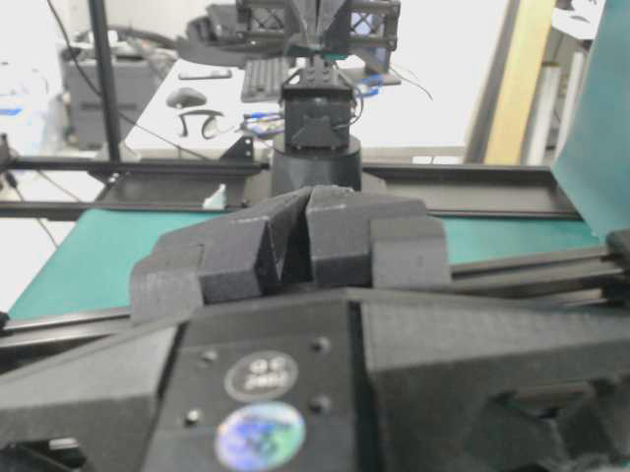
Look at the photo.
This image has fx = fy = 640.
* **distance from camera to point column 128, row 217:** 0.72 m
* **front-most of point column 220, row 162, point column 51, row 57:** point column 220, row 162
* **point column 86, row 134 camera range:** 2.24 m
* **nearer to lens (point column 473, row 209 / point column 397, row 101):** point column 473, row 209
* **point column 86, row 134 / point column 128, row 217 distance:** 1.67 m
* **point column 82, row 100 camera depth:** 2.20 m
